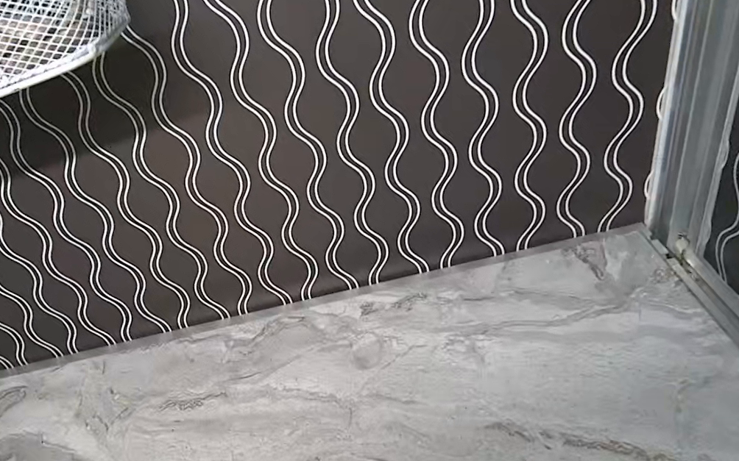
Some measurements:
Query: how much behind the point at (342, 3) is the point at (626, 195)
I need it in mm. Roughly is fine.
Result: about 116 mm
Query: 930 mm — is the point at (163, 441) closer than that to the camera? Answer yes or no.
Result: yes
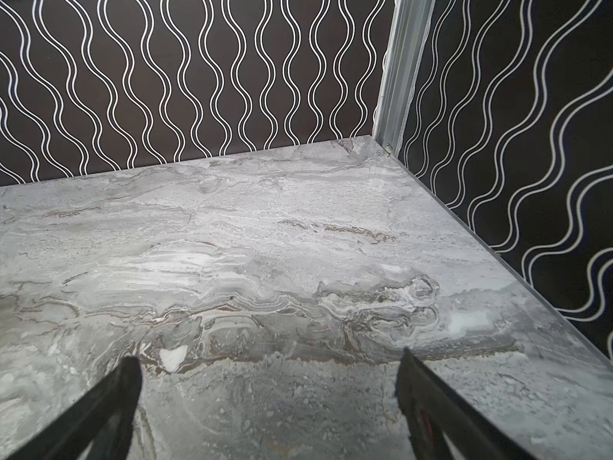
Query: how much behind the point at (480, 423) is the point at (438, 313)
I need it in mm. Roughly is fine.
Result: about 153 mm
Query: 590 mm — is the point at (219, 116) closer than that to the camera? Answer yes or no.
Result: yes
